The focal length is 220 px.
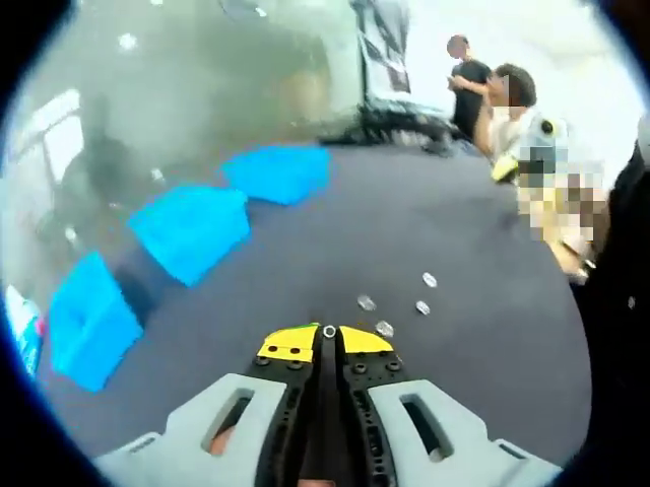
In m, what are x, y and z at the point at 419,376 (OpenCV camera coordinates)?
(0.058, 0.093, 0.111)

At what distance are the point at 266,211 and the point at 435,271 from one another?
241mm

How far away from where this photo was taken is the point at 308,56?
0.640m

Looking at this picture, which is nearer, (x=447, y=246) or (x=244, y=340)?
(x=244, y=340)

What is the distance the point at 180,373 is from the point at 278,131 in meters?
0.724

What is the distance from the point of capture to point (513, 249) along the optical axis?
20.2 centimetres

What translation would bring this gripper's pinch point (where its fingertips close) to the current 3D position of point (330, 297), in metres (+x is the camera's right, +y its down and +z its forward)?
(0.001, 0.001, 0.051)

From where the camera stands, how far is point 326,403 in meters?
0.103

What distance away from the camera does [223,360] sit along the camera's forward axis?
0.413 ft

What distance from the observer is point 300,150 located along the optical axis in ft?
1.276

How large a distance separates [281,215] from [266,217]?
2.2 cm

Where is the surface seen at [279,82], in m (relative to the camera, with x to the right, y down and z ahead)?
(-0.178, -0.522, 0.583)

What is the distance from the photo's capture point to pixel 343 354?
79 millimetres

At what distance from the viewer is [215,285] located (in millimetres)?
190

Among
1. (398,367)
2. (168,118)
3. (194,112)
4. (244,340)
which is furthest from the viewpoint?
(194,112)

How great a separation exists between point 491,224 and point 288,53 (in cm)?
81.0

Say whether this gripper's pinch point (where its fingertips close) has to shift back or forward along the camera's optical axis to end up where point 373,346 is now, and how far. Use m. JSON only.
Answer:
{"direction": "back", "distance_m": 0.041}

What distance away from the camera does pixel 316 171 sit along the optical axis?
0.350m

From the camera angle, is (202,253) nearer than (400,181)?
Yes

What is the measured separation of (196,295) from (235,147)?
48.3 centimetres

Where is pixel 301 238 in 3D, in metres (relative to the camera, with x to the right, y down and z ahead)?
(-0.036, 0.003, 0.247)

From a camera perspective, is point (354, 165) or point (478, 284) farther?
point (354, 165)

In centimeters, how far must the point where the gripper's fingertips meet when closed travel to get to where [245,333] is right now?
7.5

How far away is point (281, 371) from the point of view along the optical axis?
66mm

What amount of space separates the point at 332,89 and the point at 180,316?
1036 mm

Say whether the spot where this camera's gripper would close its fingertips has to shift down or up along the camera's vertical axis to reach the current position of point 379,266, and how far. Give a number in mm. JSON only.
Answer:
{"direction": "up", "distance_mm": 21}

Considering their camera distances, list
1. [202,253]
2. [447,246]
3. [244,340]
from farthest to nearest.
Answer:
[447,246] → [202,253] → [244,340]
